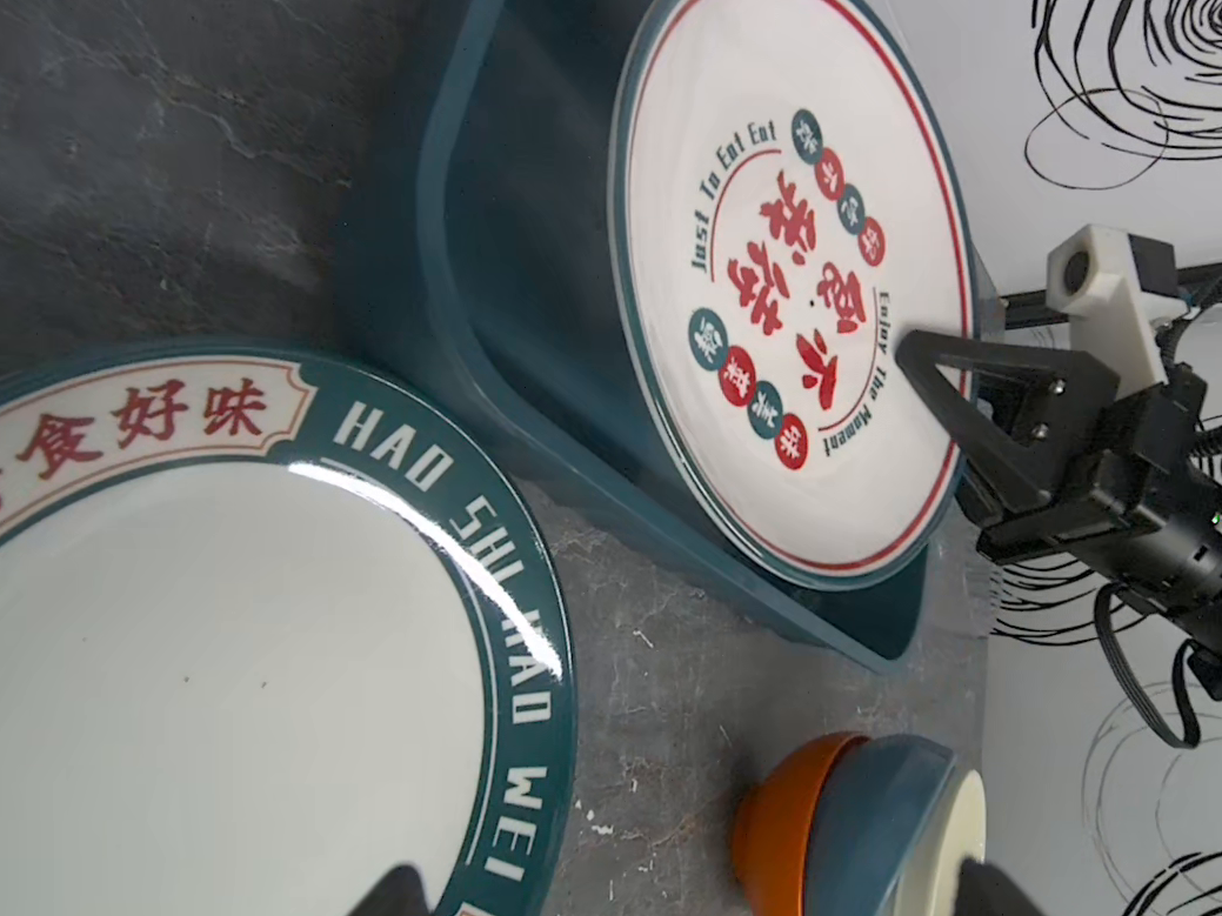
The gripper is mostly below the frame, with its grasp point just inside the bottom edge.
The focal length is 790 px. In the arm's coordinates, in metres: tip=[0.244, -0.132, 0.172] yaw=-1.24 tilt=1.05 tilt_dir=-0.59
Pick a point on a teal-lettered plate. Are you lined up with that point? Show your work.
Teal-lettered plate: at (135, 662)
Where the gripper would land if lowered straight down: (149, 720)
Error right in the picture ≈ -0.004 m
Error up in the picture ≈ 0.013 m
Picture right, in the arm's axes = (cos(yaw), sin(yaw)) = (cos(-1.24), sin(-1.24)) = (0.325, -0.946)
Picture up, in the arm's axes = (-sin(yaw), cos(yaw)) = (0.946, 0.325)
Move = error right · picture right + error up · picture up = -0.004 · (0.325, -0.946) + 0.013 · (0.946, 0.325) = (0.011, 0.008) m
Goal = tip + move = (0.244, -0.132) + (0.011, 0.008) = (0.255, -0.124) m
Length of the move = √(0.011² + 0.008²) = 0.014 m
Lined up (within 0.02 m)? 0.014 < 0.02, so yes
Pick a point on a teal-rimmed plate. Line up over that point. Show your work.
Teal-rimmed plate: at (787, 207)
Where the gripper would land if lowered straight down: (149, 720)
Error right in the picture ≈ 0.160 m
Error up in the picture ≈ 0.145 m
Picture right, in the arm's axes = (cos(yaw), sin(yaw)) = (cos(-1.24), sin(-1.24)) = (0.325, -0.946)
Picture up, in the arm's axes = (-sin(yaw), cos(yaw)) = (0.946, 0.325)
Move = error right · picture right + error up · picture up = 0.160 · (0.325, -0.946) + 0.145 · (0.946, 0.325) = (0.189, -0.104) m
Goal = tip + move = (0.244, -0.132) + (0.189, -0.104) = (0.433, -0.236) m
Length of the move = √(0.189² + (-0.104)²) = 0.216 m
Lined up before the move (within 0.02 m)? 0.216 ≥ 0.02, so no
